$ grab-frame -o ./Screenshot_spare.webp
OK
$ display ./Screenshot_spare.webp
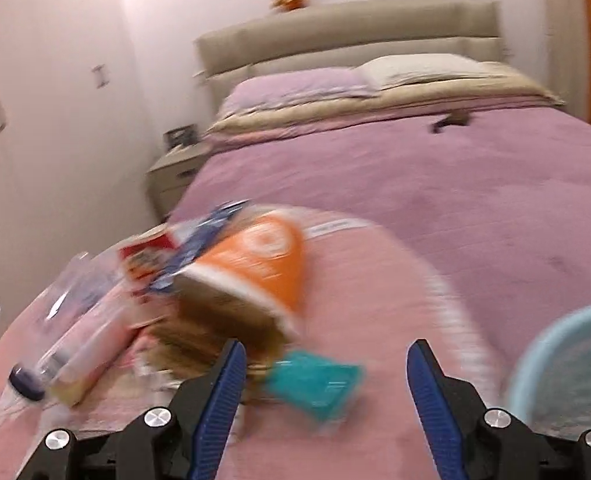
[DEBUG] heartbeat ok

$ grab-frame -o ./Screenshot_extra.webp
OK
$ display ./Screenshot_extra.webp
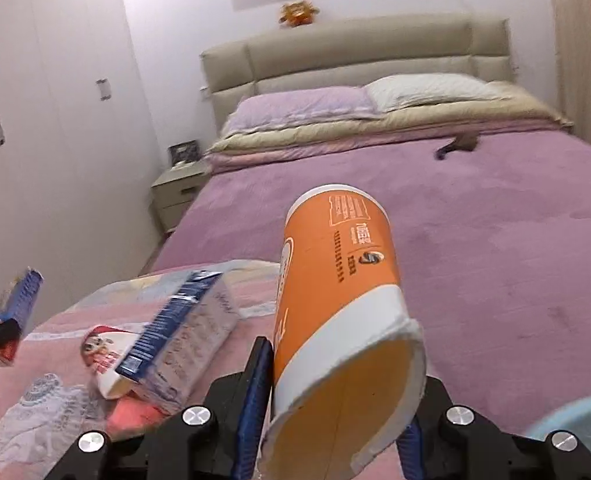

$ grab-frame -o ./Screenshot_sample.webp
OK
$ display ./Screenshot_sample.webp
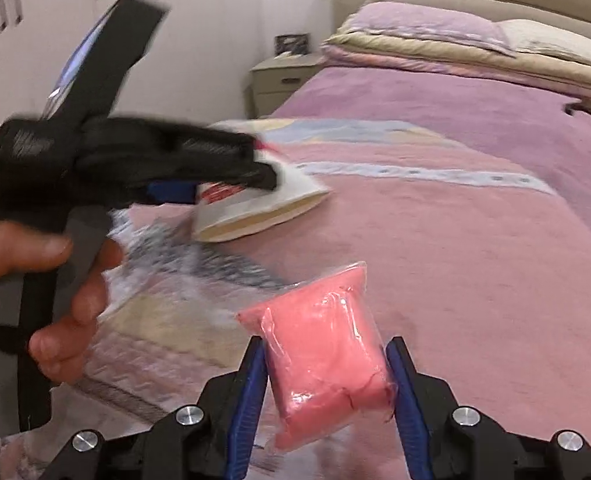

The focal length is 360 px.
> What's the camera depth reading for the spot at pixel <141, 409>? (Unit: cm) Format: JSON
{"answer_cm": 15.6}
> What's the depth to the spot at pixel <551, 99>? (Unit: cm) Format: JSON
{"answer_cm": 98.0}
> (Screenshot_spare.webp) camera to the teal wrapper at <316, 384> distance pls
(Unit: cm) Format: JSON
{"answer_cm": 20.6}
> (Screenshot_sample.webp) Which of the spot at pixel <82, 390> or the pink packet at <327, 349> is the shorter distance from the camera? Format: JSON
{"answer": "pink packet at <327, 349>"}
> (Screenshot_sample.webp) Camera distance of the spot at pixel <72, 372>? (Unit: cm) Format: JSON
{"answer_cm": 13.2}
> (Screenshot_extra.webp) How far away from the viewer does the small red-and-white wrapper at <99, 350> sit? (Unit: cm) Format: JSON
{"answer_cm": 29.9}
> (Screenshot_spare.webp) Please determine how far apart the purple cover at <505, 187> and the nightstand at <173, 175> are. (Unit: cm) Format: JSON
{"answer_cm": 182.5}
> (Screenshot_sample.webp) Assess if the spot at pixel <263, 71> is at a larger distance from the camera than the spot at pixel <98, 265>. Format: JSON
{"answer": true}
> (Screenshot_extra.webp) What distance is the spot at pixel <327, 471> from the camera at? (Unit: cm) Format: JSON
{"answer_cm": 8.4}
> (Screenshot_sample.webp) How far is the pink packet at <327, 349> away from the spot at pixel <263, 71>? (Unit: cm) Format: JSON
{"answer_cm": 206.1}
